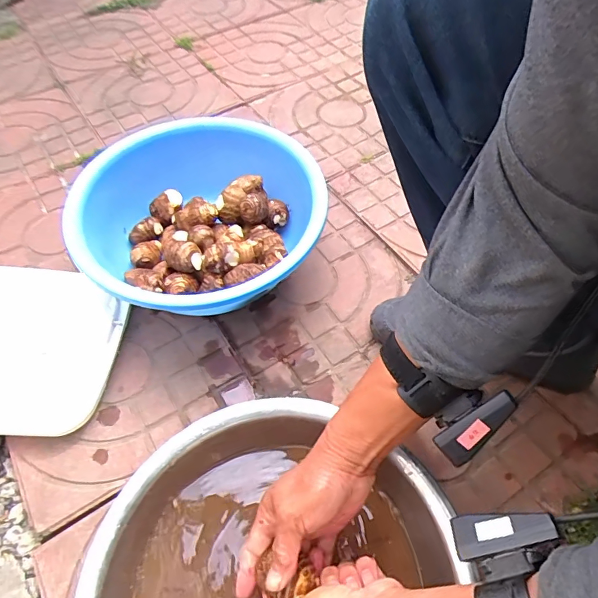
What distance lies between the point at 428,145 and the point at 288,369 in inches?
14.53

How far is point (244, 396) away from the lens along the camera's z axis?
23.15 inches

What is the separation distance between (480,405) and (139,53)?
111.1 centimetres

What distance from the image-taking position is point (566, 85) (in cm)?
22.0

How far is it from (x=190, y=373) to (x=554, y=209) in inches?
18.77

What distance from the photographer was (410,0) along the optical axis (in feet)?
0.891

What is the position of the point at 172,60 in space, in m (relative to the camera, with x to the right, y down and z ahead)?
(-0.298, -0.561, 1.041)

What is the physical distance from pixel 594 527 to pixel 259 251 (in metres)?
0.506

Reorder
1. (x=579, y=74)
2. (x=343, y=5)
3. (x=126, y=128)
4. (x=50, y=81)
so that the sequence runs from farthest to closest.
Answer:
(x=343, y=5), (x=50, y=81), (x=126, y=128), (x=579, y=74)

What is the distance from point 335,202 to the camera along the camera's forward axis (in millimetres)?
777

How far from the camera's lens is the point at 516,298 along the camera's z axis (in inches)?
11.79

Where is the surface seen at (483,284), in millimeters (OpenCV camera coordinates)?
(127, -10, 305)

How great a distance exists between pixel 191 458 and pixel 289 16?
114.9 centimetres

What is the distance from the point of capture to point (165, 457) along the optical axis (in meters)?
0.453

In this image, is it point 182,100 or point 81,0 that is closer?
point 182,100

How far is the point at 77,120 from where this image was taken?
3.000 feet

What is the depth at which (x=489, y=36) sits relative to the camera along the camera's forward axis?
0.270 m

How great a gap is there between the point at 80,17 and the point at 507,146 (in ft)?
4.312

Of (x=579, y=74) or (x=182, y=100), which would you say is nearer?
(x=579, y=74)

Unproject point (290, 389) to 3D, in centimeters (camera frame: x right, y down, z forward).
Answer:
(-1.1, 12.2, 59.2)

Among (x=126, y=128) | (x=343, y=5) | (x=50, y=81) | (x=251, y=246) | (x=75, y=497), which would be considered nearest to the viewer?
(x=75, y=497)

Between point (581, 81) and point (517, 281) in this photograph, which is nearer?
point (581, 81)

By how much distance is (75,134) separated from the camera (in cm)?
89.1
